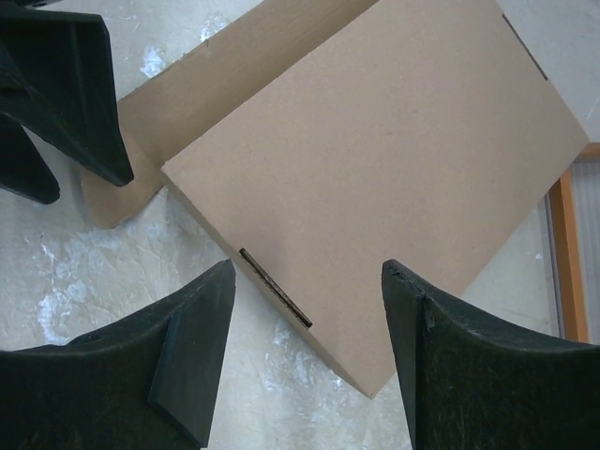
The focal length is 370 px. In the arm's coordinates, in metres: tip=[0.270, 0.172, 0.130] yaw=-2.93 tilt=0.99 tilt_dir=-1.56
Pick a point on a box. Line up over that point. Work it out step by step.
Box: pixel (407, 144)
Spot straight below the gripper: (273, 265)
Gap right in the picture ≈ 0.087 m
Gap up in the picture ≈ 0.076 m
Picture right, in the arm's axes = (cos(yaw), sin(yaw)) = (cos(-2.93), sin(-2.93)) = (-0.978, -0.210)
Picture up, in the arm's axes = (-sin(yaw), cos(yaw)) = (0.210, -0.978)
Move = gap right × picture right + gap up × picture up = 0.087 × (-0.978, -0.210) + 0.076 × (0.210, -0.978) = (-0.069, -0.093) m
New position = tip + move = (0.270, 0.172) + (-0.069, -0.093) = (0.201, 0.079) m
Distance to move = √((-0.069)² + (-0.093)²) = 0.116 m
Already lined up (within 0.02 m)? 0.116 ≥ 0.02, so no
